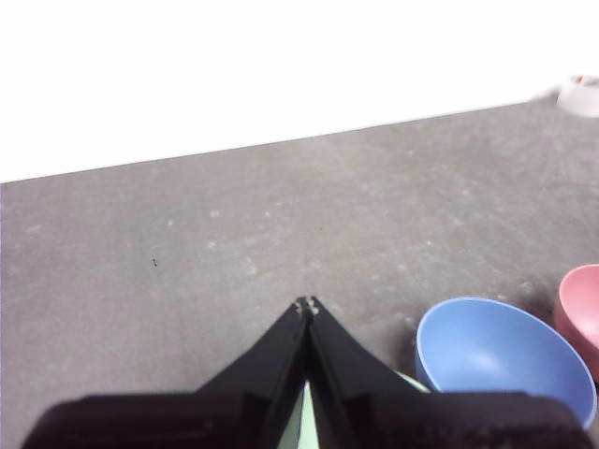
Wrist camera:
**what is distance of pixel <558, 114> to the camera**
About 96.7 cm.

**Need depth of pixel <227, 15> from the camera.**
About 68.5 cm.

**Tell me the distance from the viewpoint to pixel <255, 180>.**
About 74.6 cm.

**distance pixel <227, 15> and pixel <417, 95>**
About 42.9 cm.

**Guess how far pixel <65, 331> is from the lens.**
About 48.6 cm.

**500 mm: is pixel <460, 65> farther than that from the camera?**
Yes.

